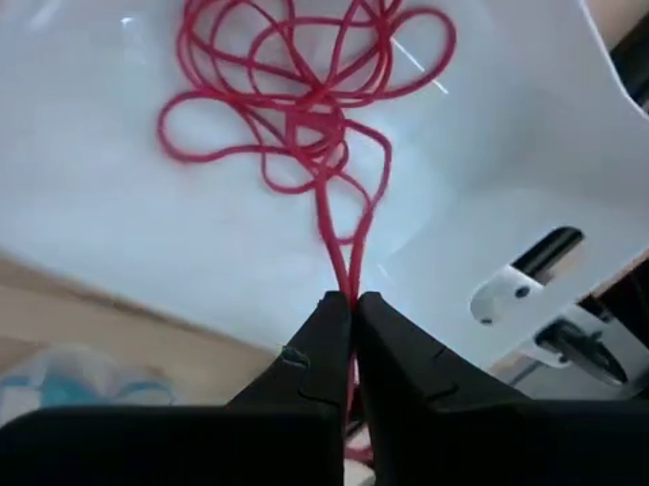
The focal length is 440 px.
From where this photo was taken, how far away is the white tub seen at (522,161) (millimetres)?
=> around 205 millimetres
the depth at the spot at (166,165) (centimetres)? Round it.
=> around 18 centimetres
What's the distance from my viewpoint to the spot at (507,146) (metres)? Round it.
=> around 0.21 metres
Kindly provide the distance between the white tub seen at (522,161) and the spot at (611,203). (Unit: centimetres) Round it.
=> around 4 centimetres
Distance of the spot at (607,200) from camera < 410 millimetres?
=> yes
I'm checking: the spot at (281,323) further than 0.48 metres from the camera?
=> no
